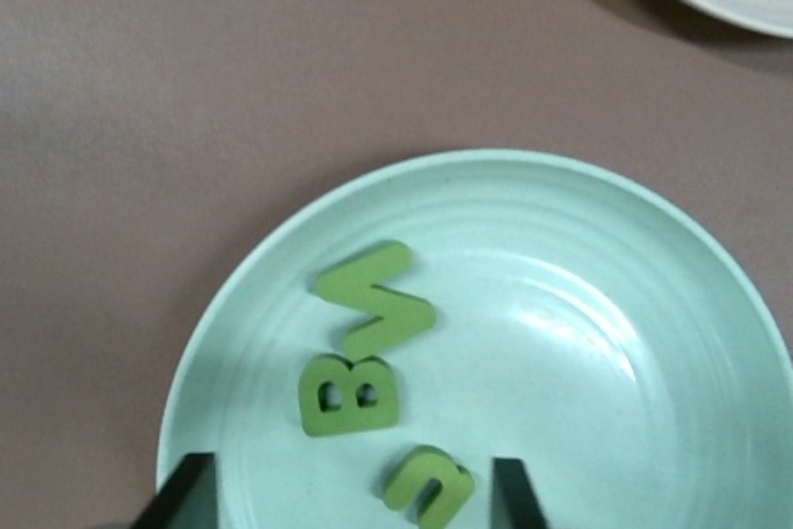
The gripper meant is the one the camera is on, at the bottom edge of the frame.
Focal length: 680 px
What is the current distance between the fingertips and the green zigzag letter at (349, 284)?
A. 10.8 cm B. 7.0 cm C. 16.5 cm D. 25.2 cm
B
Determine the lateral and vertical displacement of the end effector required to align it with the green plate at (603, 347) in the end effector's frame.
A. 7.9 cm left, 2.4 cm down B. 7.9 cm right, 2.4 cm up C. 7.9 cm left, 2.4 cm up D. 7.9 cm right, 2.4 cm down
B
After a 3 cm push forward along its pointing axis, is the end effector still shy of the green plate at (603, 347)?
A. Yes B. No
A
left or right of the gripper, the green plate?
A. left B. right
B
